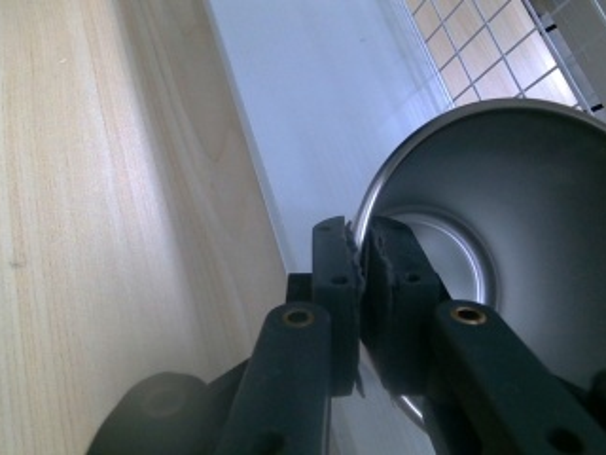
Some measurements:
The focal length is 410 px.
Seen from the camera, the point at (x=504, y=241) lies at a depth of 16.6 cm.
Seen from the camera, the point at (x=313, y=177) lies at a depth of 21.0 cm.
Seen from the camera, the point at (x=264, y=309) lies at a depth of 19.1 cm.
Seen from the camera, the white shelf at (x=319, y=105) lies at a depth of 23.0 cm.
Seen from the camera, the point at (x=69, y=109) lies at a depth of 19.3 cm.
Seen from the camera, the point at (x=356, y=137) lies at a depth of 23.1 cm.
